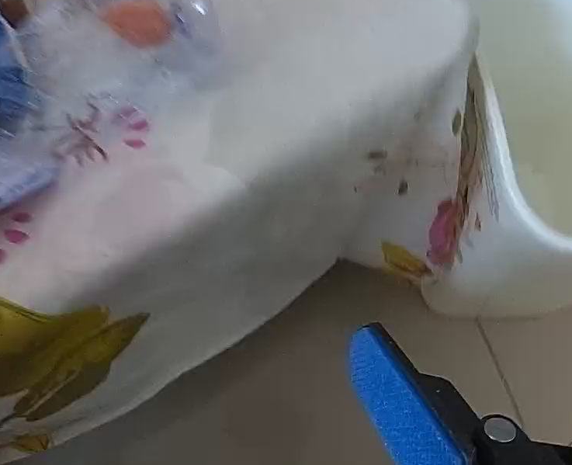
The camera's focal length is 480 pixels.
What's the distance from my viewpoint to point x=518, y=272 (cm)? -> The z-distance from the camera to point x=518, y=272 is 30.7 cm.
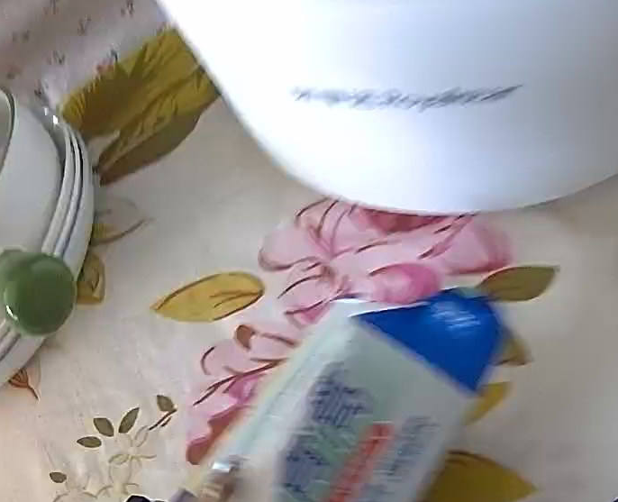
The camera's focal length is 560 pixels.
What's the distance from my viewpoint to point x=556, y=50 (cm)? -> The z-distance from the camera to point x=556, y=50 is 14.4 cm.
